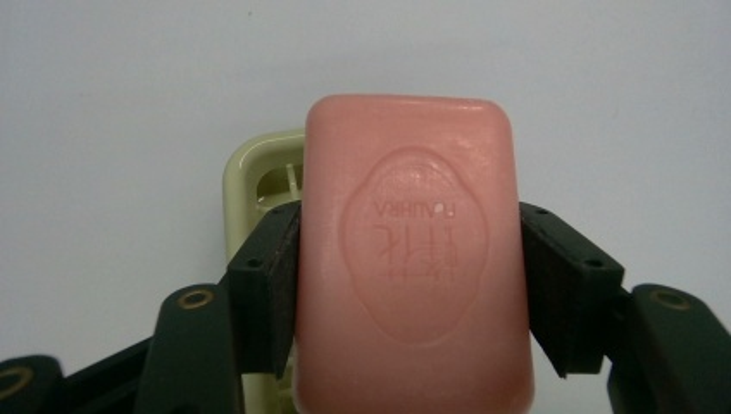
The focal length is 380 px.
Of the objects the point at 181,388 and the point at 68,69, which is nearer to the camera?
the point at 181,388

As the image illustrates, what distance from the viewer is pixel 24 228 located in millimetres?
166

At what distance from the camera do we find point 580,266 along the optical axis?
66 mm

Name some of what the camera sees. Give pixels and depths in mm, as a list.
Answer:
- cream soap dish (252, 185): 149 mm

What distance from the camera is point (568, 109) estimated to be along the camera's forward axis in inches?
7.98

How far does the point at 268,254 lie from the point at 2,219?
0.574 ft

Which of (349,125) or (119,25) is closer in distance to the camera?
(349,125)

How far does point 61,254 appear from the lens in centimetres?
16.2

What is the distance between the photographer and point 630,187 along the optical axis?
18.5 centimetres

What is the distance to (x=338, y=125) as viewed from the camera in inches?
3.14

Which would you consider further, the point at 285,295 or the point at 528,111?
the point at 528,111

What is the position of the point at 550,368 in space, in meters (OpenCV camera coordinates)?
(0.075, 0.066, 0.151)

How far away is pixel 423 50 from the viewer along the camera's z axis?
0.21m

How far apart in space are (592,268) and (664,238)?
0.15m

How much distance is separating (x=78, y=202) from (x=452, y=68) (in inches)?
7.92

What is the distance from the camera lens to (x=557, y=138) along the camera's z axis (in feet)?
0.64

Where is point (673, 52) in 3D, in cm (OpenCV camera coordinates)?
(18.3, -9.2, 22.1)

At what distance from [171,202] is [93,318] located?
56 millimetres
